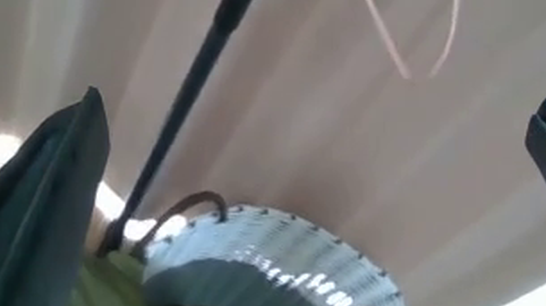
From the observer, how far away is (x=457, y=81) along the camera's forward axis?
87.8 centimetres

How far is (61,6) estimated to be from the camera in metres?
0.857

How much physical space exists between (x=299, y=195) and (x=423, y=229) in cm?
24.1

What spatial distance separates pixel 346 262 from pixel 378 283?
0.180 ft

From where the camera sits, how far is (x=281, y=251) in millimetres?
855

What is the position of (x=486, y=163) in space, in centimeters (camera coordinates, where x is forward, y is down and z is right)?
(94.3, 1.8, 34.7)

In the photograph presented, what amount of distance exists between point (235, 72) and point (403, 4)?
282 mm

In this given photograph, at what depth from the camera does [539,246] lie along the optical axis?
1020 millimetres

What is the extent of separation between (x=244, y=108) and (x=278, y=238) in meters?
0.256

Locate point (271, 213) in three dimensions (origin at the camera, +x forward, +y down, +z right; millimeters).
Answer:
(797, 84, -3)

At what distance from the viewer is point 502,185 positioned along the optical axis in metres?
0.968

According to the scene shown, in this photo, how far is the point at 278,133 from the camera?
1.024 meters

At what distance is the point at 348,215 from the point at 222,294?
296 millimetres

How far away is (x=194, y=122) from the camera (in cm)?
102.6

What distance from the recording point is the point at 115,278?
61.8cm

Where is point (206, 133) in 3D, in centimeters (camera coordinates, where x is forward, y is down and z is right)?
(104.2, -3.4, -11.9)

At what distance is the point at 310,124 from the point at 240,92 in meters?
0.137

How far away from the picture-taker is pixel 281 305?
0.943 metres
